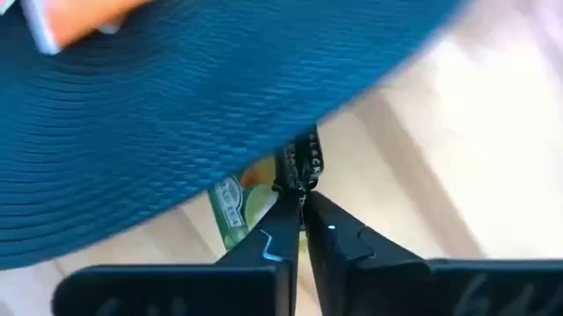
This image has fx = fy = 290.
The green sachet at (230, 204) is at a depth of 136mm.
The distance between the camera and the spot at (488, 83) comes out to 149mm.
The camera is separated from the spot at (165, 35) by 144mm.
